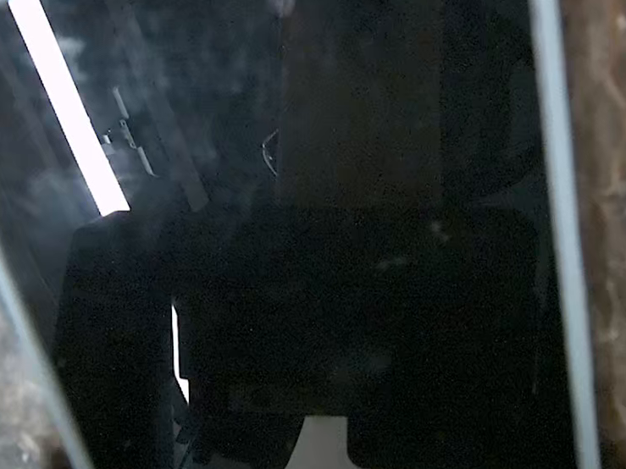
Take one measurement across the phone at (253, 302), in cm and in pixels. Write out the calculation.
True span ~ 8.7 cm
Opposite edges: (17, 325), (583, 272)
Apparent span = sqrt((583 - 17)**2 + (325 - 272)**2) = 568 px
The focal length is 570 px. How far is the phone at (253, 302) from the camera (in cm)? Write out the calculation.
Distance from the camera = focal length * true span / apparent span = 570 * 8.7 / 568 = 8.7 cm
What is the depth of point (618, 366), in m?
0.089
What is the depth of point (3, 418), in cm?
9.4
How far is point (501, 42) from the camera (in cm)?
7.6
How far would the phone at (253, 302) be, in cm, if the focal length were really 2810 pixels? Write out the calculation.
Distance from the camera = focal length * true span / apparent span = 2810 * 8.7 / 568 = 43.0 cm
